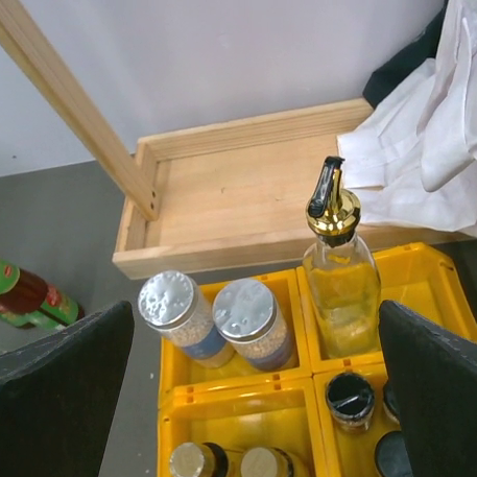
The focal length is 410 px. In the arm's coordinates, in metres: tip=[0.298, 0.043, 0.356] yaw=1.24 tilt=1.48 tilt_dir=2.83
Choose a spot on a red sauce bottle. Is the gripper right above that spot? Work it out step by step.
Red sauce bottle: at (21, 291)
Where the gripper would land: (320, 441)
Gap right in the image ≈ -0.332 m
Gap up in the image ≈ 0.162 m
Image right, in the arm's axes = (cos(yaw), sin(yaw)) = (cos(1.24), sin(1.24)) = (0.325, 0.946)
Image up, in the arm's axes = (-sin(yaw), cos(yaw)) = (-0.946, 0.325)
Move = gap right × image right + gap up × image up = -0.332 × (0.325, 0.946) + 0.162 × (-0.946, 0.325) = (-0.261, -0.261) m
New position = tip + move = (0.298, 0.043) + (-0.261, -0.261) = (0.037, -0.218) m
Length of the move = √((-0.261)² + (-0.261)²) = 0.369 m
Lined up (within 0.02 m)? 0.369 ≥ 0.02, so no
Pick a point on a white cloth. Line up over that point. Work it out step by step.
White cloth: at (448, 156)
Where the gripper would land: (320, 441)
Gap right in the image ≈ 0.121 m
Gap up in the image ≈ 0.161 m
Image right, in the arm's axes = (cos(yaw), sin(yaw)) = (cos(1.24), sin(1.24)) = (0.325, 0.946)
Image up, in the arm's axes = (-sin(yaw), cos(yaw)) = (-0.946, 0.325)
Move = gap right × image right + gap up × image up = 0.121 × (0.325, 0.946) + 0.161 × (-0.946, 0.325) = (-0.113, 0.167) m
New position = tip + move = (0.298, 0.043) + (-0.113, 0.167) = (0.185, 0.210) m
Length of the move = √((-0.113)² + 0.167²) = 0.202 m
Lined up before moving (within 0.02 m)? 0.202 ≥ 0.02, so no
